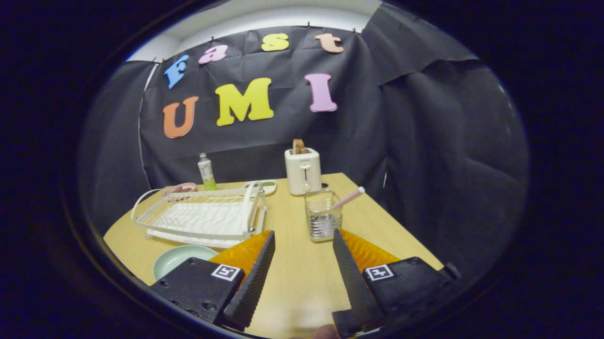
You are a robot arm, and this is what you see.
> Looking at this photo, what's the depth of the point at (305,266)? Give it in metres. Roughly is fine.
About 0.23 m
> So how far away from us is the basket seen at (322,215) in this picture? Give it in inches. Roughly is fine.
About 12 in
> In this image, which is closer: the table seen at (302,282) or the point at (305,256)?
The table seen at (302,282)
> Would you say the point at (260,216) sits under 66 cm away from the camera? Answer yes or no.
Yes
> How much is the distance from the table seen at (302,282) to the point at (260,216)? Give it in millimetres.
About 250 mm
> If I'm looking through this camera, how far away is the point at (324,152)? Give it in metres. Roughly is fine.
About 0.87 m
